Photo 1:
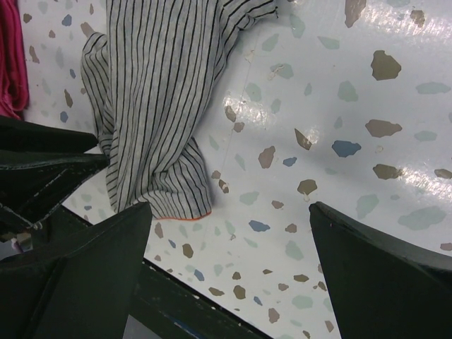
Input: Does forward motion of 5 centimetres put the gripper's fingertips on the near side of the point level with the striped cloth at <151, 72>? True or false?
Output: True
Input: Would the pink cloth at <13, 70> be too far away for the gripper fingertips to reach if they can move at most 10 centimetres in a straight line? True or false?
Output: True
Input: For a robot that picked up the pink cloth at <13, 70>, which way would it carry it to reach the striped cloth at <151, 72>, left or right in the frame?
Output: right
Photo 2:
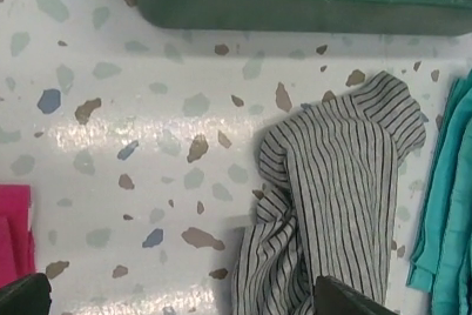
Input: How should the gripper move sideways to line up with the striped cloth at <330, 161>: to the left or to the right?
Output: right
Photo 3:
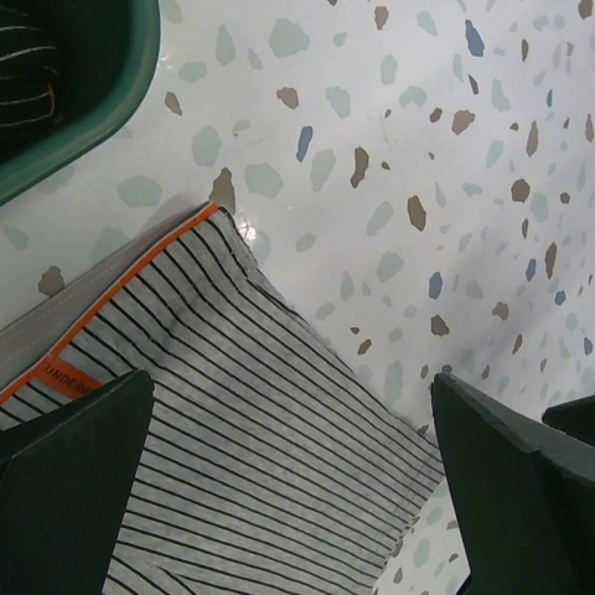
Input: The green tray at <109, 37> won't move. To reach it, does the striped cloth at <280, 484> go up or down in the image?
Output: up
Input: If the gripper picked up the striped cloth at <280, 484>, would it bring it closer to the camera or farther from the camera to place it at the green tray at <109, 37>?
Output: closer
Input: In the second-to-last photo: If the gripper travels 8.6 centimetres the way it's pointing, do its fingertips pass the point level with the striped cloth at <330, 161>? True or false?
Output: False
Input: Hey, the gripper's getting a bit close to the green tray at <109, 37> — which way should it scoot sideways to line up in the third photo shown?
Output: left
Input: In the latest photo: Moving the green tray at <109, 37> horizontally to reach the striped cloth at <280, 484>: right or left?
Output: right
